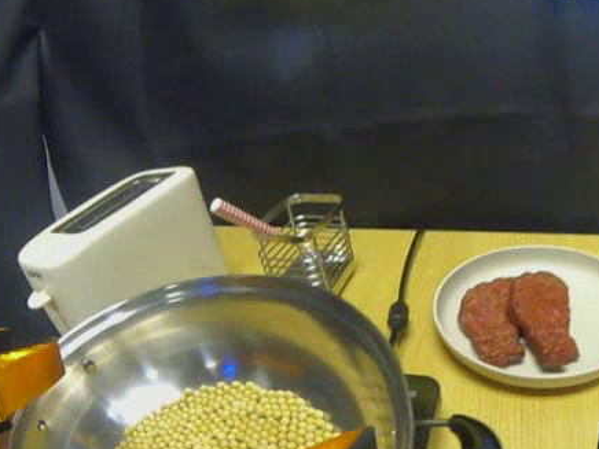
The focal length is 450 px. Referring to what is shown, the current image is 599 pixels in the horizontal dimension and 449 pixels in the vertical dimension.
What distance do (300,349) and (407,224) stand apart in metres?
0.377

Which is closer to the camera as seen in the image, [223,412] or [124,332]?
[223,412]

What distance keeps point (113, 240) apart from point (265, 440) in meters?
0.236

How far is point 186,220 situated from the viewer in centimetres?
47.0

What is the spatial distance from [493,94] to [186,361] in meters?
0.463

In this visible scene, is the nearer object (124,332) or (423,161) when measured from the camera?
(124,332)

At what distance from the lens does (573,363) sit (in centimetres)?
29.8

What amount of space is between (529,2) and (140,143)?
622mm

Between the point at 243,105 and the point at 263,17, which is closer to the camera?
the point at 263,17

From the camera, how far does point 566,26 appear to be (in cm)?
40.1

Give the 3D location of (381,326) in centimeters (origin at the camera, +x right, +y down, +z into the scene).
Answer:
(7.6, 11.1, 41.2)

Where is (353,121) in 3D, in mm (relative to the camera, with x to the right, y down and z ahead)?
(65, -155, 577)

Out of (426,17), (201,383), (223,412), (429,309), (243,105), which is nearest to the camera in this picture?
(223,412)

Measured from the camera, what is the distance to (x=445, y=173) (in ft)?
1.810

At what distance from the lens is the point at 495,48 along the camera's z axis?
45.4cm

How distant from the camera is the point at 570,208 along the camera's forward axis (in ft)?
1.599

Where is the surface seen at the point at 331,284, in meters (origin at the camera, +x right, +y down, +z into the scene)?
(0.033, 0.071, 0.461)

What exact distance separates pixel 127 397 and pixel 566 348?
356 millimetres

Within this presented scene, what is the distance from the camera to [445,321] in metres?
0.376

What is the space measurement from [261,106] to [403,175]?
237 mm

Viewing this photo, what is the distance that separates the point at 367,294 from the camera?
0.467 m

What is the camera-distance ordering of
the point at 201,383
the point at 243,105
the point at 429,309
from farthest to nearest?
the point at 243,105 → the point at 429,309 → the point at 201,383

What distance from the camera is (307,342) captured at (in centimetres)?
27.4
